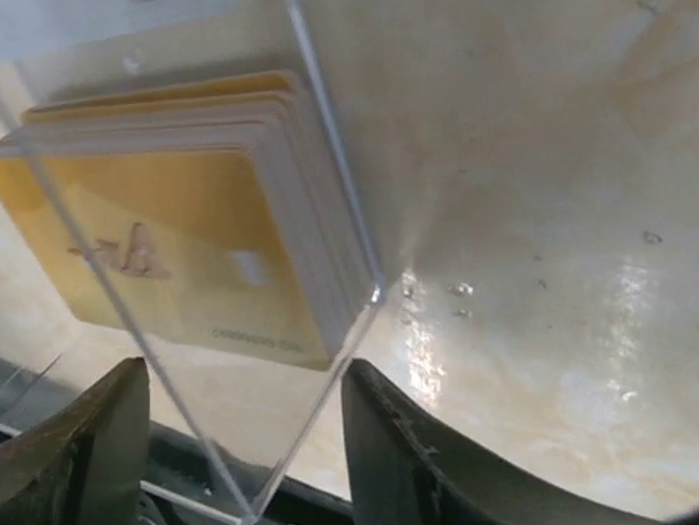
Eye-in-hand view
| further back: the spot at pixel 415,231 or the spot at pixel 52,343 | The spot at pixel 52,343. |
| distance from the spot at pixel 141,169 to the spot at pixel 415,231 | 2 inches. |
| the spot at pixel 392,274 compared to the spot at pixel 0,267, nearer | The spot at pixel 392,274. |
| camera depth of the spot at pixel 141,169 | 5 inches. |
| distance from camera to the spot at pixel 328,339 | 5 inches. |
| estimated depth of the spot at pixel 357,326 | 6 inches. |
